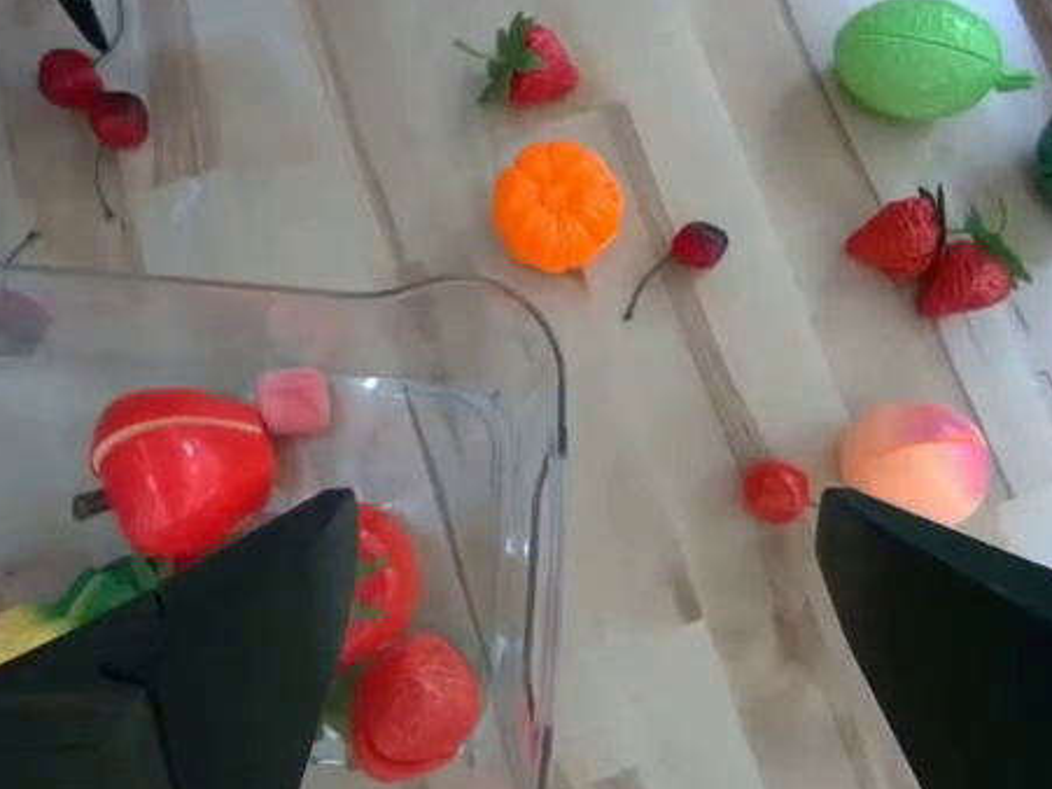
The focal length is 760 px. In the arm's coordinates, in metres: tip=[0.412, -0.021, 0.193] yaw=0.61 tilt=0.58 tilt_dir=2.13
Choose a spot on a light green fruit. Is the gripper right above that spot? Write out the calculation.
Light green fruit: pixel (924, 59)
Spot straight below the gripper: (547, 550)
Gap right in the image ≈ 0.154 m
Gap up in the image ≈ 0.199 m
Image right, in the arm's axes = (cos(yaw), sin(yaw)) = (cos(0.61), sin(0.61)) = (0.820, 0.573)
Image up, in the arm's axes = (-sin(yaw), cos(yaw)) = (-0.573, 0.820)
Move = gap right × image right + gap up × image up = 0.154 × (0.820, 0.573) + 0.199 × (-0.573, 0.820) = (0.012, 0.251) m
Target = tip + move = (0.412, -0.021) + (0.012, 0.251) = (0.424, 0.230) m
Length of the move = √(0.012² + 0.251²) = 0.251 m
Lined up (within 0.02 m)? 0.251 ≥ 0.02, so no
